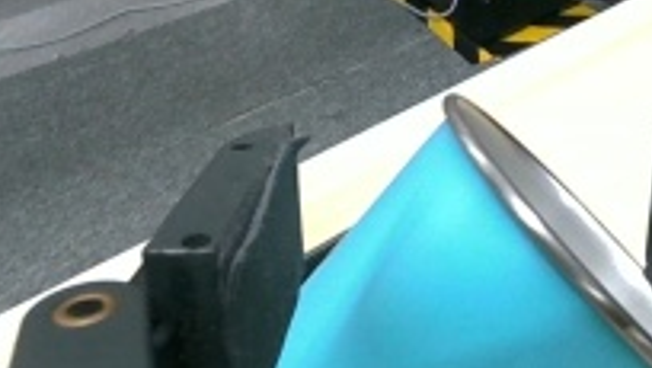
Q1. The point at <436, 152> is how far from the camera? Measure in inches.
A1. 4.8 inches

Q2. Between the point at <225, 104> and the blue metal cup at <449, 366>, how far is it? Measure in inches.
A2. 48.4 inches

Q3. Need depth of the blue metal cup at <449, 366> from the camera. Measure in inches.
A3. 4.4 inches

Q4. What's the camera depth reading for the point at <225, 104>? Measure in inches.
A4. 51.6 inches

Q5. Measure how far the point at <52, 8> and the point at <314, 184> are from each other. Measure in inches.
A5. 55.0 inches

